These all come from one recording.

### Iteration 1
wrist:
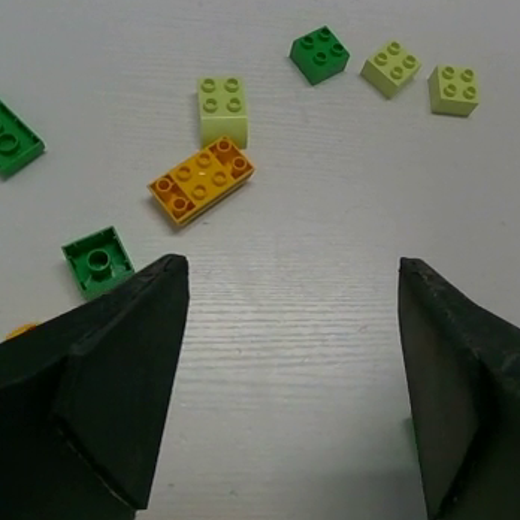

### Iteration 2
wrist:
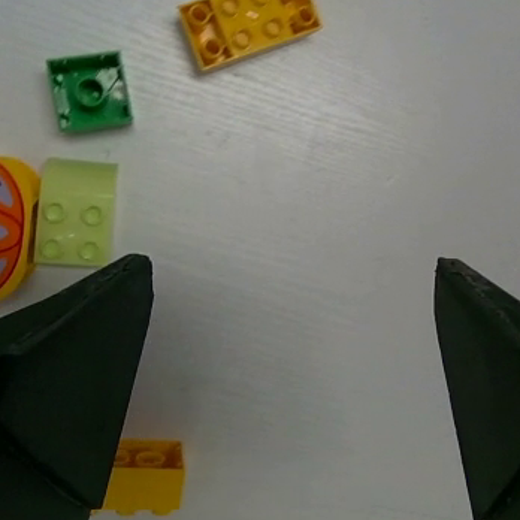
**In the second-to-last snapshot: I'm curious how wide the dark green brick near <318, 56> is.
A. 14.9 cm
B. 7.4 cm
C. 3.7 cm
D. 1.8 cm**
C

